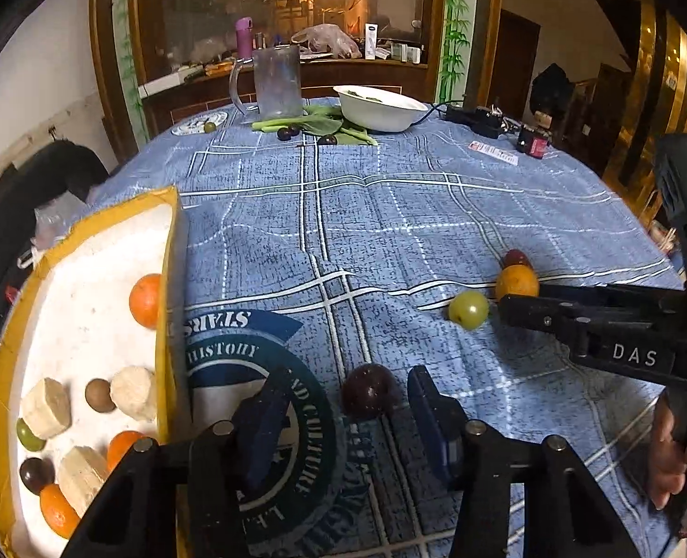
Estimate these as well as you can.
Query: What's the z-distance of the point at <231, 318> from the camera? Roughly is fine.
Result: 167 millimeters.
Query: Determine the distance from the point at <231, 318> to the point at <344, 271>. Roughly is fine.
Result: 81 millimeters.
Query: Measure how far the point at <343, 209> and the point at <276, 277> are from each other. Roughly is fine.
Result: 96 millimeters.
Query: Please give distance of the point at <507, 417> from the point at <452, 95>. Roughly is fine.
Result: 1409 millimeters.
Query: which of the point at <276, 277> and the point at <507, 417> does the camera see from farther away
Result: The point at <276, 277>.
Query: Is the distance from the camera to the point at <307, 190> greater than the distance to the point at <452, 95>?
Result: Nope.
Query: Depth of the point at <343, 209> from the viewer? Roughly is fine.
Result: 249 millimeters.
Query: The point at <344, 271> is less than 400 millimeters from camera, true?
Result: Yep.
